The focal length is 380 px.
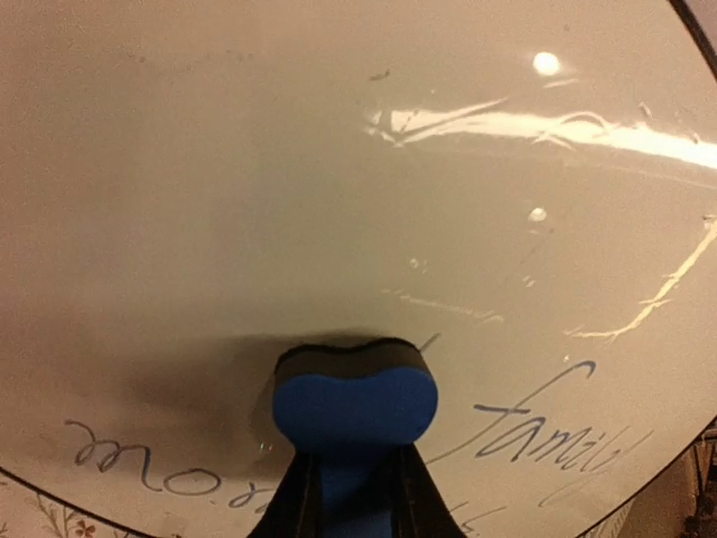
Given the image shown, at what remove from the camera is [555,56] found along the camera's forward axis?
0.071m

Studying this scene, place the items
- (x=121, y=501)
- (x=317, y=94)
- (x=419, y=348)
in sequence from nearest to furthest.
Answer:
(x=317, y=94) < (x=419, y=348) < (x=121, y=501)

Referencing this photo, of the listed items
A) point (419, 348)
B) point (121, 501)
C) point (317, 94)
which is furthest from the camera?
point (121, 501)

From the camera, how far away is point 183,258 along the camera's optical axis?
0.083 m

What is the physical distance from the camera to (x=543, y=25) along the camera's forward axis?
0.068 meters

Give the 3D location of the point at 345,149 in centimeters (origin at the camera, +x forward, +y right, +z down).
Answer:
(7.7, -0.2, -2.4)

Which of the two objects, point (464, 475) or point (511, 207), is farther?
point (464, 475)

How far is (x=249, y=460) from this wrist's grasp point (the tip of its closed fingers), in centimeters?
4.7

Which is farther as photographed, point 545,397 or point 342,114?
point 545,397

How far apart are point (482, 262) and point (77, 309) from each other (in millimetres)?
109

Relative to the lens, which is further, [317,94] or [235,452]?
[235,452]

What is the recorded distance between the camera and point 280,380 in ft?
0.264

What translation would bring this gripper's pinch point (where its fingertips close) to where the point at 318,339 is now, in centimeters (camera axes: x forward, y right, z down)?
(0.3, -1.0, -3.3)

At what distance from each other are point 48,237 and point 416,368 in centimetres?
9.7

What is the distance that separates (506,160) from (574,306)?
5.3cm

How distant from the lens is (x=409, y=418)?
81 millimetres

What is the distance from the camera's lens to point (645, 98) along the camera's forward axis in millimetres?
76

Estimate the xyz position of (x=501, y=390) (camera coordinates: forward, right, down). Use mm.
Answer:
(114, 48, 41)

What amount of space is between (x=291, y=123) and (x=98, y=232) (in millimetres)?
54

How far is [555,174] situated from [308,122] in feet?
0.197

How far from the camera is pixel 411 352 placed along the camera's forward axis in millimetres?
89

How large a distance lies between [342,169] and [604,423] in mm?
156

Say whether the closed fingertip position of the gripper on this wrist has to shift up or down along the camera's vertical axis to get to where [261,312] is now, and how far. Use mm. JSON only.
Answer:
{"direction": "up", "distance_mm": 40}

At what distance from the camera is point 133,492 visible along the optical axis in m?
0.126

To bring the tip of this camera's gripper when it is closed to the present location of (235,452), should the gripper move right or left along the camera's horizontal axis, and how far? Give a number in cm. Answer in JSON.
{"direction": "left", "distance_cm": 4.1}

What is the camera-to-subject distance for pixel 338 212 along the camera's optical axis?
83 millimetres

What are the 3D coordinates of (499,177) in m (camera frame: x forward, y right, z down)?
(0.083, 0.033, -0.020)
